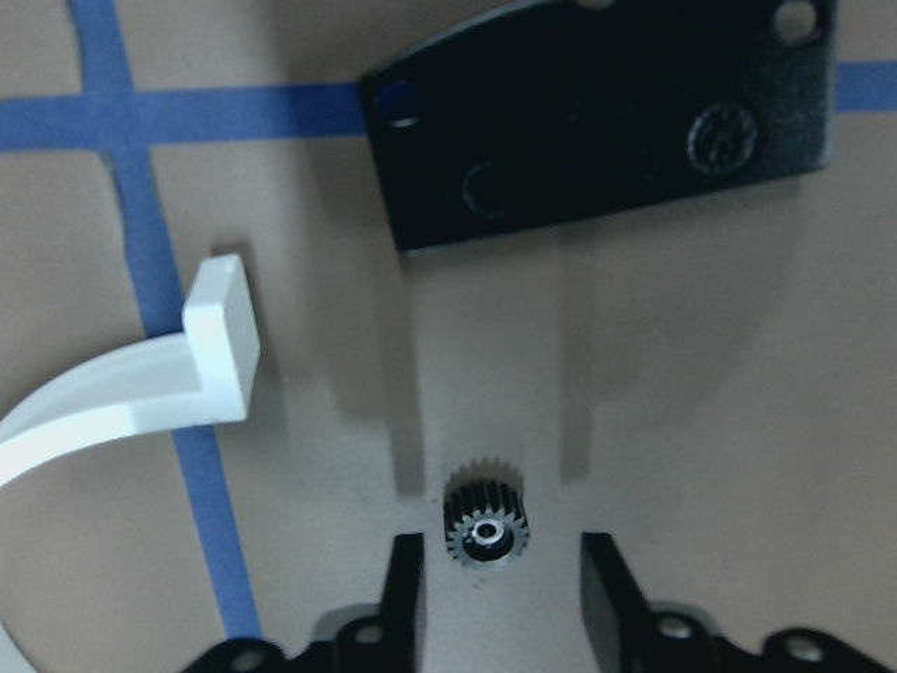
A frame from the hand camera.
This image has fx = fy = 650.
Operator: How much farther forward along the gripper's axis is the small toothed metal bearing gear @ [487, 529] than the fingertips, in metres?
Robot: 0.007
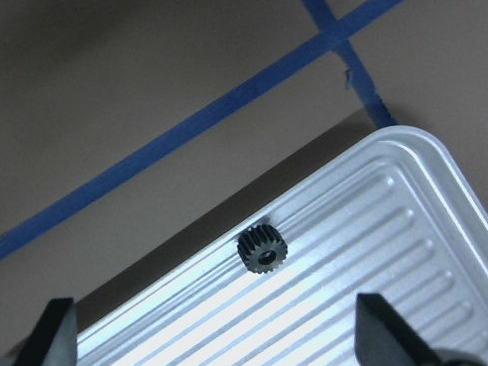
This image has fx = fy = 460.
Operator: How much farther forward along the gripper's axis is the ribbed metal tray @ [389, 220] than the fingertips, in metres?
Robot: 0.073
